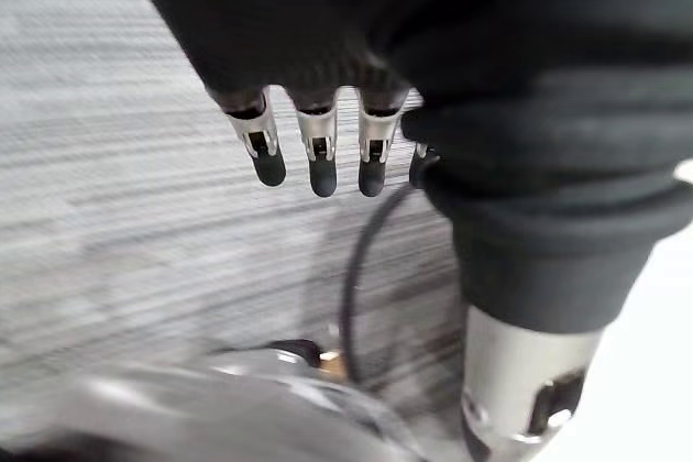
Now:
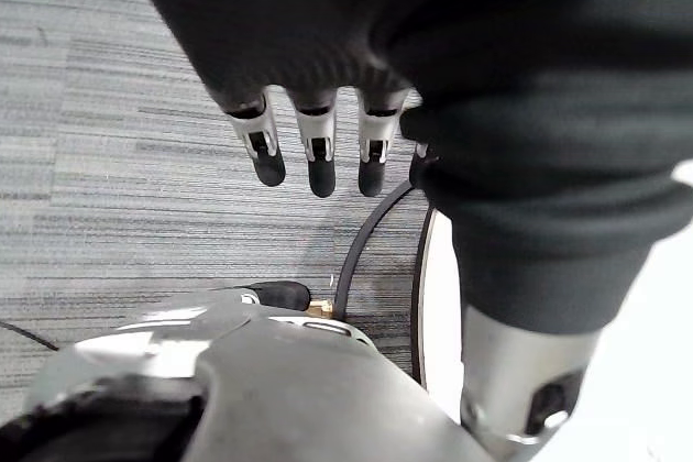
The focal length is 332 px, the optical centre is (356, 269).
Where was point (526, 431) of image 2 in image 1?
on the gripper
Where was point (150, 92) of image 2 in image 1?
[54, 169]
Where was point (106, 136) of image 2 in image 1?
[11, 237]
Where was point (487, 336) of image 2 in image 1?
on the gripper
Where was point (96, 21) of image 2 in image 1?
out of view
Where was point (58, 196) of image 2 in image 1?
out of view
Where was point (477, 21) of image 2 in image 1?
on the gripper
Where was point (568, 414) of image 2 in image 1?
on the gripper
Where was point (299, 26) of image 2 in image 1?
on the gripper
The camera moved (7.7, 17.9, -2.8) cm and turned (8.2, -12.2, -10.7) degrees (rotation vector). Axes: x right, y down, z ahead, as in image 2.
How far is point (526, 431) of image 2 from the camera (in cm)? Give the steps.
In image 1: it moves with the camera, so can't triangulate
Depth by eye ≈ 8.2 cm
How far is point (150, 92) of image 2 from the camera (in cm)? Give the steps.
In image 1: (54, 169)
Lens distortion: small
With the camera's turn undone = (54, 169) rotated by (-8.2, 12.2, 10.7) degrees = (186, 190)
Parallax in y = 190 - 92 = 98 px
Pixels from centre = 190 - 269 = -79 px
Depth = (focal length · move down - pixels from centre · move ahead) / parallax = (332 · 17.9 - (-79) · (-2.8)) / 98 = (5942.8 - 221.2) / 98 = 5721.6 / 98 = 58.4 cm
